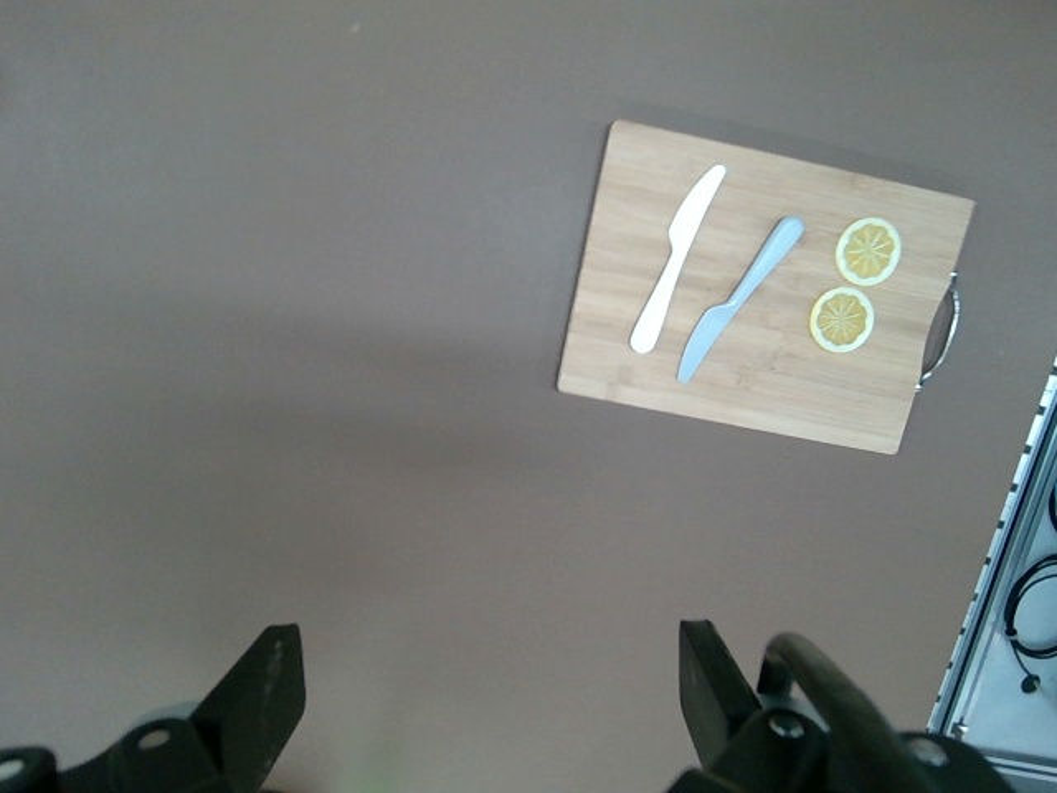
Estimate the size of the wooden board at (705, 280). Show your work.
True size: about 32.4 cm
Edge pixels: (584, 254), (928, 330)
Size in the image = sqrt((928 - 584)^2 + (330 - 254)^2) = 352 px
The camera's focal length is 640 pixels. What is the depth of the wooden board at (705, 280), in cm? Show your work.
Distance from the camera = focal length * true size / size in the image = 640 * 32.4 / 352 = 58.9 cm
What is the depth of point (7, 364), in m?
0.577
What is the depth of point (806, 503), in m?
0.618
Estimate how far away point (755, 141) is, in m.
0.557
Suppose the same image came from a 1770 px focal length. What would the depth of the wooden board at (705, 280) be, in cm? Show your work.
Distance from the camera = focal length * true size / size in the image = 1770 * 32.4 / 352 = 162.9 cm
